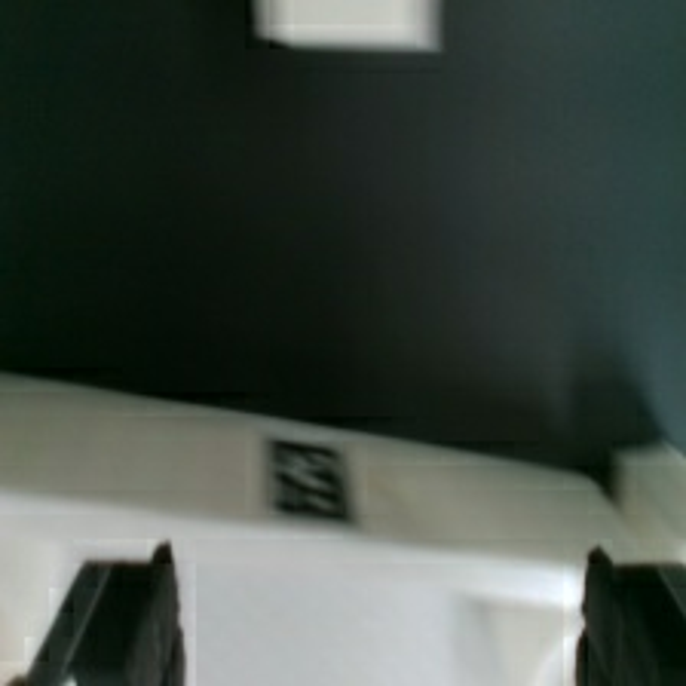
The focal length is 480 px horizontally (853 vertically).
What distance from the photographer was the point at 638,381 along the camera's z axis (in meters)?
0.16

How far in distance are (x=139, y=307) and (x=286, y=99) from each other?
51 millimetres

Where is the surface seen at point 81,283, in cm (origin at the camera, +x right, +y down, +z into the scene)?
(-7.1, -0.8, 12.9)

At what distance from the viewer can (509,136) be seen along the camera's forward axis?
0.452 ft

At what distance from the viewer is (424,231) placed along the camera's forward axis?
14.0cm

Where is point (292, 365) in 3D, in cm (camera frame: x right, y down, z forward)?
(-1.6, 0.5, 14.2)

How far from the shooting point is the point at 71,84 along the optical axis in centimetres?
11.9

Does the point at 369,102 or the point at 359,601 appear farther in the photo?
the point at 359,601

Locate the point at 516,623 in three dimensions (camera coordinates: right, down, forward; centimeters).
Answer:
(5.7, 5.5, 16.5)

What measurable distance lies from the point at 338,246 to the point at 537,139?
6.0 centimetres

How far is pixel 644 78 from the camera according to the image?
0.14 metres

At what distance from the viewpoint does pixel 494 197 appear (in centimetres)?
14.1

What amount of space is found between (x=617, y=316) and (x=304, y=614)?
114 millimetres

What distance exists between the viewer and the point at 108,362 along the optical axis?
135 millimetres

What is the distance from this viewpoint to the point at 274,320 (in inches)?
5.46

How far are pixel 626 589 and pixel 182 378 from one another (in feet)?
0.37

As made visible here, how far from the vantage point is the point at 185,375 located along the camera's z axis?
5.45 inches

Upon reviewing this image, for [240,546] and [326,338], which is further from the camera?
[326,338]

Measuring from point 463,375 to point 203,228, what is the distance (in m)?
0.08

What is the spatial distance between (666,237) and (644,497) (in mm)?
46
